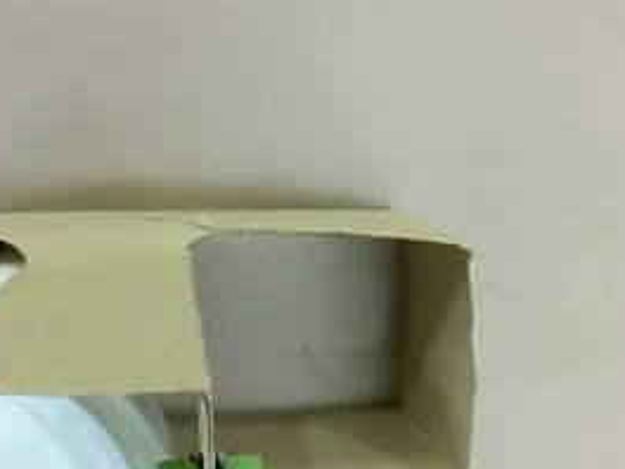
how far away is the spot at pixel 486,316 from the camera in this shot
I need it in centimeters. 36.9
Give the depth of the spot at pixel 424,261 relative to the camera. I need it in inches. 13.5
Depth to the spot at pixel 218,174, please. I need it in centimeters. 33.9
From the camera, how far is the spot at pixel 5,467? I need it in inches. 8.5
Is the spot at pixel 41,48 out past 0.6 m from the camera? No.
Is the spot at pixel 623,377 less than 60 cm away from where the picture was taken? Yes.
